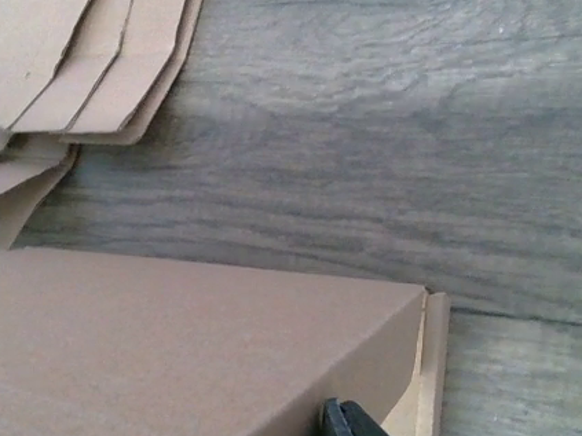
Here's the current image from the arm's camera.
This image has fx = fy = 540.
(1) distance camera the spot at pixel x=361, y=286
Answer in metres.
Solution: 0.187 m
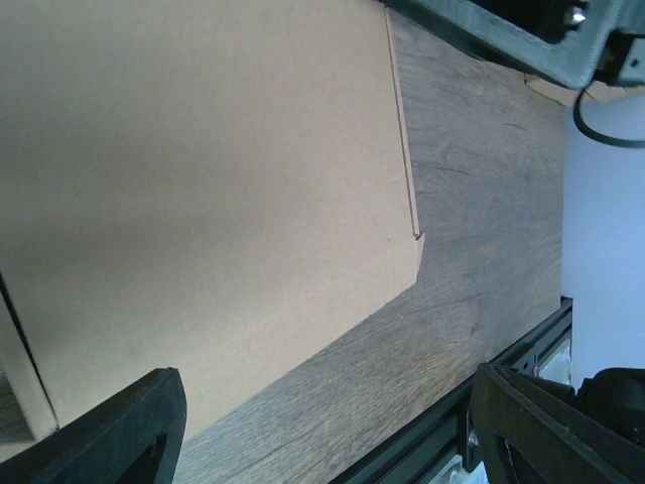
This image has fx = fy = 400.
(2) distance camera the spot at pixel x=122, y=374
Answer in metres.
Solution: 0.143 m
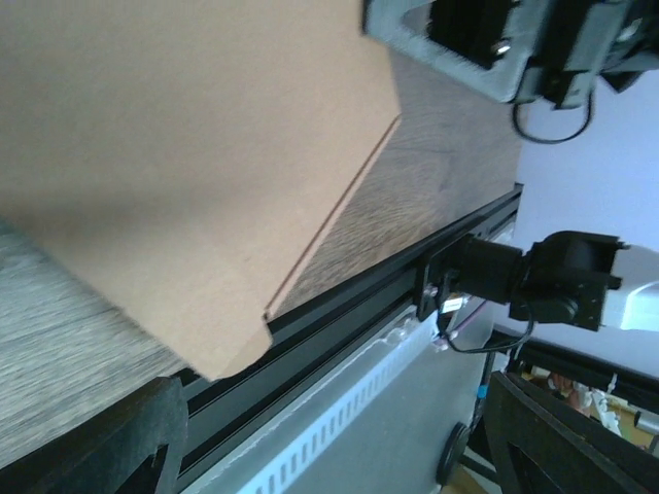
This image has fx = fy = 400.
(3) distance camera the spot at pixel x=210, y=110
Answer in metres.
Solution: 0.130 m
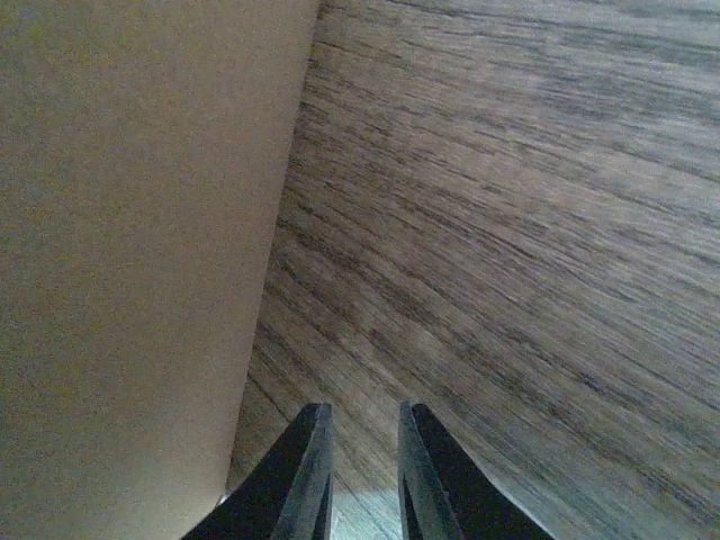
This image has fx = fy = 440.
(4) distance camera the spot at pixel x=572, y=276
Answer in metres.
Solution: 0.081 m
